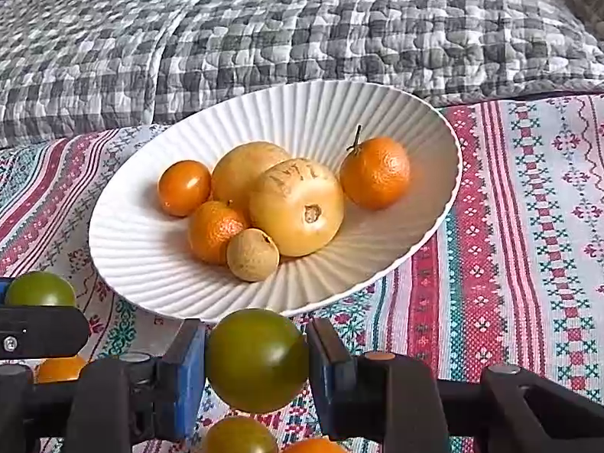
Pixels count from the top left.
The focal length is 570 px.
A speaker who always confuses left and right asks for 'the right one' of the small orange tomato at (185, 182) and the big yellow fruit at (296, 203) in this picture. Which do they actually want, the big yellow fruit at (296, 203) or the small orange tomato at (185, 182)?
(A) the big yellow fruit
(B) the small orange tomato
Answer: (B) the small orange tomato
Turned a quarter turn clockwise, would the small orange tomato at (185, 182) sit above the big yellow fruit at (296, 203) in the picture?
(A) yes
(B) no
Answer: (A) yes
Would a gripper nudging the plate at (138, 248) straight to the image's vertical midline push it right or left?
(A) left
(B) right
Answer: (B) right
